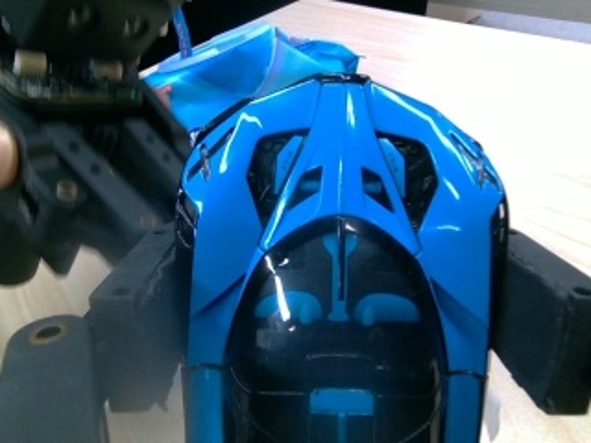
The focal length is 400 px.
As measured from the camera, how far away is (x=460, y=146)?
0.07 m

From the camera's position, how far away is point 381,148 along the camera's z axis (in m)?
0.07

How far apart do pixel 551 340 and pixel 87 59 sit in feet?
0.49

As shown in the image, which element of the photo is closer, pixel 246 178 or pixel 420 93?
pixel 246 178

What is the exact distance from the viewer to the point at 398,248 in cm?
7.0

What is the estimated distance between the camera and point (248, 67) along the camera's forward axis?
1.055ft

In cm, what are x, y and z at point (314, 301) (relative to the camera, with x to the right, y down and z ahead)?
(0.3, 1.4, 7.1)

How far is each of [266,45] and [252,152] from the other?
0.923ft

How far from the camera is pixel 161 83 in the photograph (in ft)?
0.97

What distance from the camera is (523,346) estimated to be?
2.95 inches

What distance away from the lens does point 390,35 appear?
473mm

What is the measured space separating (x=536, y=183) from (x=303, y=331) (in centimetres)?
25.5

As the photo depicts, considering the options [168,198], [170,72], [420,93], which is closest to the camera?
[168,198]

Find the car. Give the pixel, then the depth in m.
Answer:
(340, 229), 0.070 m

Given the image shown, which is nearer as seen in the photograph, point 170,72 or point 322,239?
point 322,239

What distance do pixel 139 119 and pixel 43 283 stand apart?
7.67 inches

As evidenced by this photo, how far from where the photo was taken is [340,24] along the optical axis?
0.53 m

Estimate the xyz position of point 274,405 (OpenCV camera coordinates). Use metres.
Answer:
(-0.004, 0.032, 0.071)
